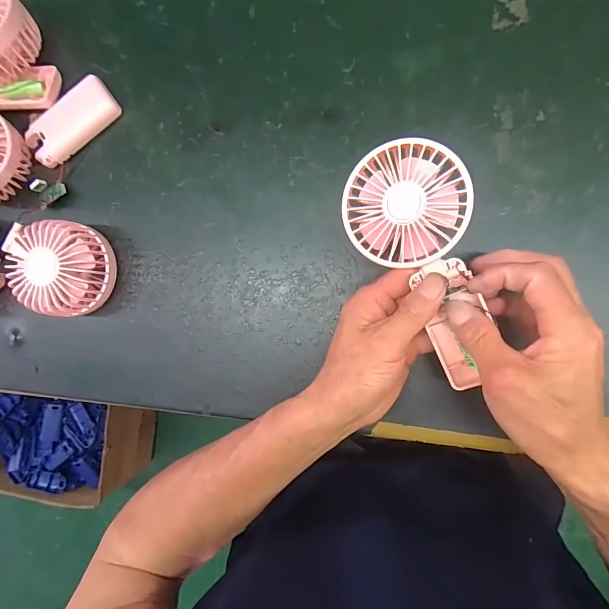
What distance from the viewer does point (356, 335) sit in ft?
0.883

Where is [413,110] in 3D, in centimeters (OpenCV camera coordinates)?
(9.4, -16.7, 32.7)

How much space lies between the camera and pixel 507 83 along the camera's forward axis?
317 mm

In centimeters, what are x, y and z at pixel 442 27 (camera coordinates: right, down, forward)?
(11.7, -23.5, 32.3)

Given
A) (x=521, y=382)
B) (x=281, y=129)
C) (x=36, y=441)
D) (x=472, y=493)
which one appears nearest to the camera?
(x=521, y=382)

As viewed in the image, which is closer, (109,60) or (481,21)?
(481,21)

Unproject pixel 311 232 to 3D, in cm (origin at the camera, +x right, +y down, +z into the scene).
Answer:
(0.6, -6.5, 34.4)

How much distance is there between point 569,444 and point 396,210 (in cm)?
17.8

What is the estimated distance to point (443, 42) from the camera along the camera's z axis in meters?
0.324

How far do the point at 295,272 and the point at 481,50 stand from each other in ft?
0.799

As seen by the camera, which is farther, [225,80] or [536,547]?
[225,80]

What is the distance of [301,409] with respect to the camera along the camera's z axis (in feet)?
0.942

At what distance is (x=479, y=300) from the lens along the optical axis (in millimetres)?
274

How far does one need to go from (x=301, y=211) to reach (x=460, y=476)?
276 millimetres

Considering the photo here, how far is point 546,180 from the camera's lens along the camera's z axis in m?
0.313

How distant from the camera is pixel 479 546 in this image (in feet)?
0.883

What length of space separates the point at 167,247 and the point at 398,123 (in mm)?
237

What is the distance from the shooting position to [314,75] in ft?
1.117

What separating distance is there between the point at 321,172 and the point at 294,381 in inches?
7.48

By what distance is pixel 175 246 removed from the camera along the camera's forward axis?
0.360m

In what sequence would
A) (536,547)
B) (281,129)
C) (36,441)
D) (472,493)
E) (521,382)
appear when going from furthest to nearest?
(36,441) > (281,129) > (472,493) > (536,547) > (521,382)

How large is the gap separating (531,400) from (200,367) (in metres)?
0.267

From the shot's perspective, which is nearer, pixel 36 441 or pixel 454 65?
pixel 454 65
